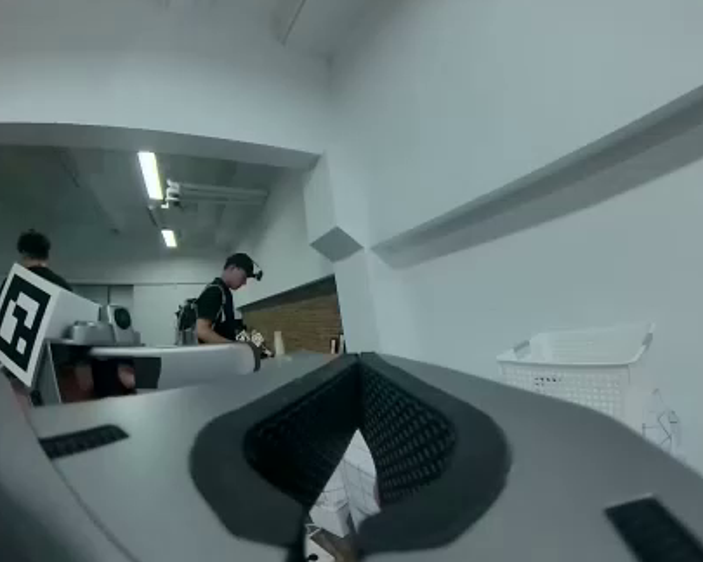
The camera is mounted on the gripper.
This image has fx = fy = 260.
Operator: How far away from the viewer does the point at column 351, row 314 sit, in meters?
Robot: About 1.724 meters
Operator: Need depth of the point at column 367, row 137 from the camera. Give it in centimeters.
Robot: About 145.2 centimeters
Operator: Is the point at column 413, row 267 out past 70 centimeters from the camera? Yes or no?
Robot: Yes
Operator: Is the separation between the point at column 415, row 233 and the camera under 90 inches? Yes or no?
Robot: Yes
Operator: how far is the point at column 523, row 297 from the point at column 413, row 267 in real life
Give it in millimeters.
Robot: About 632 millimeters
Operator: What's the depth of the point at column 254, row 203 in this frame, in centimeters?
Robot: About 362.7 centimeters
